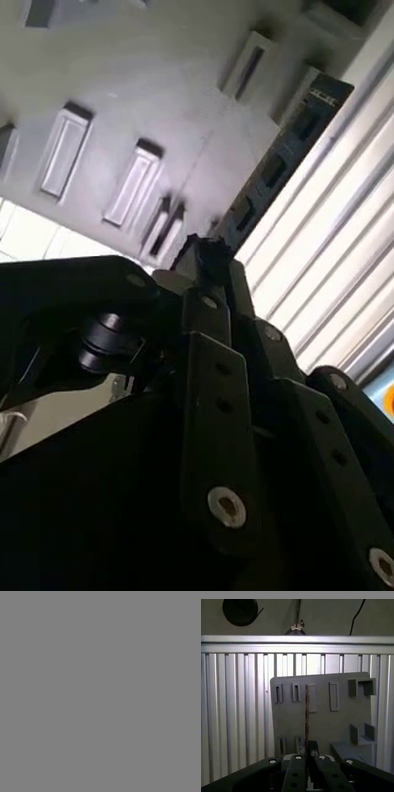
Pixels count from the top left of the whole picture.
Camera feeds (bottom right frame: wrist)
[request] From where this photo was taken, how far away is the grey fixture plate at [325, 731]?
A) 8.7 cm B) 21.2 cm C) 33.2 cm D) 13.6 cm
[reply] C) 33.2 cm
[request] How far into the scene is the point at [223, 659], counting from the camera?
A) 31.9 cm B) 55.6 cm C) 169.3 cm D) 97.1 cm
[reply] A) 31.9 cm
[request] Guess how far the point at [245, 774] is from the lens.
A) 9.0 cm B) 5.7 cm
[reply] A) 9.0 cm
